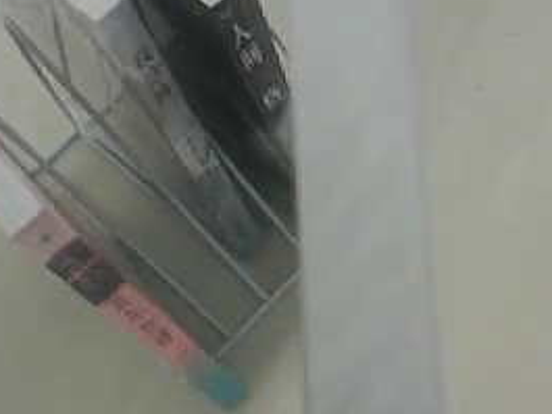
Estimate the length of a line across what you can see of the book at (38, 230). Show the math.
True span ≈ 1.9 cm
Edge pixels: (23, 246), (60, 209)
Span in the image = √((60 − 23)² + (246 − 209)²) = 52 px
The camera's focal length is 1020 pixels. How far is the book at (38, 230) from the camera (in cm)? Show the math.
Depth = focal length × true span ÷ span in the image = 1020 × 1.9 ÷ 52 = 37.3 cm
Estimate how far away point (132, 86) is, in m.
0.44
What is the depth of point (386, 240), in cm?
10.1
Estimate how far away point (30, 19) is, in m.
0.51
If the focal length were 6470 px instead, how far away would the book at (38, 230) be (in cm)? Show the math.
Depth = focal length × true span ÷ span in the image = 6470 × 1.9 ÷ 52 = 236.4 cm
